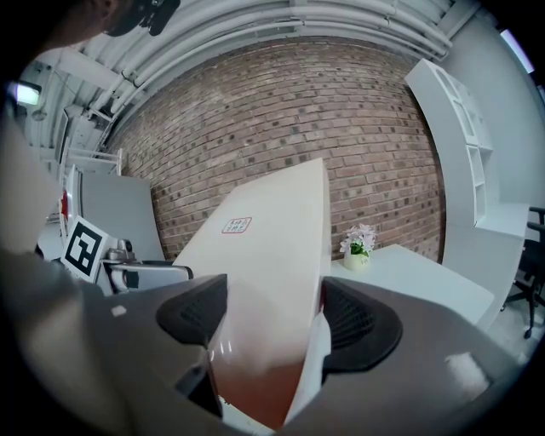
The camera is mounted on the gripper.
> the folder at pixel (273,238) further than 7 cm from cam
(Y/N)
Y
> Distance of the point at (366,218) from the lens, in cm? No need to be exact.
63 cm from the camera.
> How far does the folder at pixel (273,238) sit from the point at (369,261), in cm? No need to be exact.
About 63 cm.
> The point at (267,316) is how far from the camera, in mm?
The point at (267,316) sits about 68 mm away.
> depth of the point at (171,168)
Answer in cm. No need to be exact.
It's 73 cm away.
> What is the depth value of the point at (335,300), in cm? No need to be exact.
Its depth is about 6 cm.
